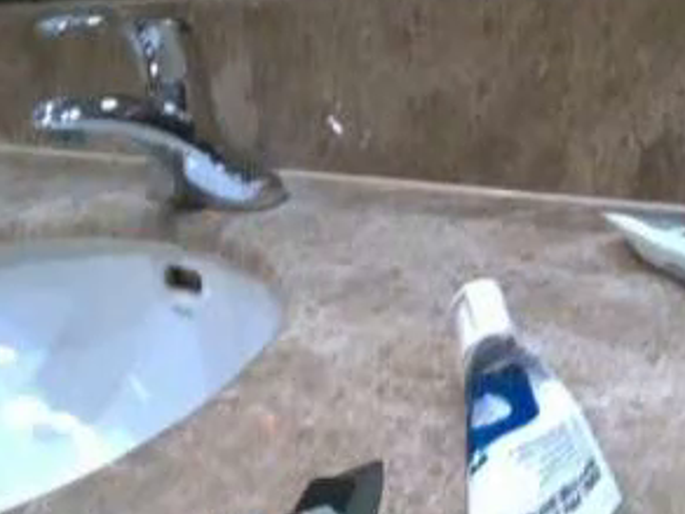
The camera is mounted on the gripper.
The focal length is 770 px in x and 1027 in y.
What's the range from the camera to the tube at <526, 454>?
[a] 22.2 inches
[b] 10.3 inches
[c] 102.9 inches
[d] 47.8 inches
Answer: b
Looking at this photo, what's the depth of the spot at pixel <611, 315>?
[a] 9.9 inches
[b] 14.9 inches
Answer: b
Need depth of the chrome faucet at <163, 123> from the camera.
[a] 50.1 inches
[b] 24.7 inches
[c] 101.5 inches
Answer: b
